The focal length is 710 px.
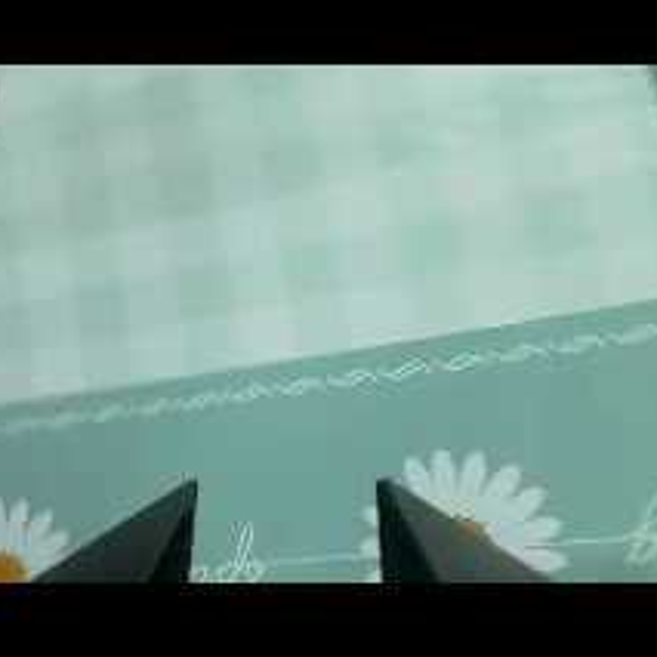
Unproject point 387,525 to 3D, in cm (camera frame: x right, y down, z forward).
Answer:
(1.5, 5.1, 18.1)

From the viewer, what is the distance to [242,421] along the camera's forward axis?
0.478 m

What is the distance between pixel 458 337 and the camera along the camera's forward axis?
46.6 centimetres

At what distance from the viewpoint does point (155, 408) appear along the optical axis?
0.489 metres

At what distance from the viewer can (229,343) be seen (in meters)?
0.490

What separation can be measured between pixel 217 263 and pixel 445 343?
0.557ft

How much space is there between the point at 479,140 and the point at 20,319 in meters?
0.356

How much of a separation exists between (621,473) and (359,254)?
0.214m

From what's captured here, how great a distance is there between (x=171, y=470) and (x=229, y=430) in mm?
50

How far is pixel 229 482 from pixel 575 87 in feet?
1.142

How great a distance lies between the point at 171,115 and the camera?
21.02 inches

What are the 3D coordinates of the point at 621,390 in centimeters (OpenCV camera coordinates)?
(17.8, 3.8, 44.4)

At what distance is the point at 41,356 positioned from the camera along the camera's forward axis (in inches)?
20.13

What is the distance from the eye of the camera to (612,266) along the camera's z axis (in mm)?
460

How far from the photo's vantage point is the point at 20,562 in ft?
1.577

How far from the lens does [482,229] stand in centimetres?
47.8

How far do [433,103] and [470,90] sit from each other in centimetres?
2.5

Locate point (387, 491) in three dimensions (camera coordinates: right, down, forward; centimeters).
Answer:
(1.6, 4.4, 18.8)
